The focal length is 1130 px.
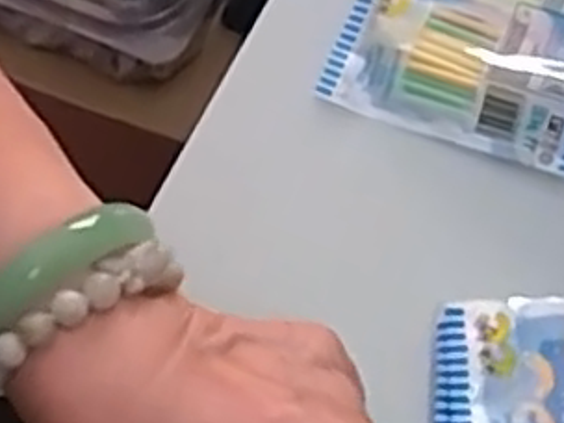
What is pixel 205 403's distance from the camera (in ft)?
1.033

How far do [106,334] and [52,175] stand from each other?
0.056 metres

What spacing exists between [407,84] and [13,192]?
0.167 metres

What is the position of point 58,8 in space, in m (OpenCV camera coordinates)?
(-0.117, -0.106, 0.598)

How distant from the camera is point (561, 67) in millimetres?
418

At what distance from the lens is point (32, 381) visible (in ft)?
1.026

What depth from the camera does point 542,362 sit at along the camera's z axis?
38.3 centimetres

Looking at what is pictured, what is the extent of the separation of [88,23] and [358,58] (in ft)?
0.674

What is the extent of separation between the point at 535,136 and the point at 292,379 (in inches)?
5.82

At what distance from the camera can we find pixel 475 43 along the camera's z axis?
43.0cm

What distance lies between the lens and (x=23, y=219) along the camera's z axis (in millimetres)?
329

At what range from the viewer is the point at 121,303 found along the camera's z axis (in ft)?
1.055

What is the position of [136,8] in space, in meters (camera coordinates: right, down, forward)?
(-0.076, -0.106, 0.592)

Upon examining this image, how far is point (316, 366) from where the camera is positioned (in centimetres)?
34.3

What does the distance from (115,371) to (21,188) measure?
0.063 metres

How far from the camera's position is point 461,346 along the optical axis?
0.387 m

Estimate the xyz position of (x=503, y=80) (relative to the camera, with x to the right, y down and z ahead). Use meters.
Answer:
(0.084, -0.049, 0.421)
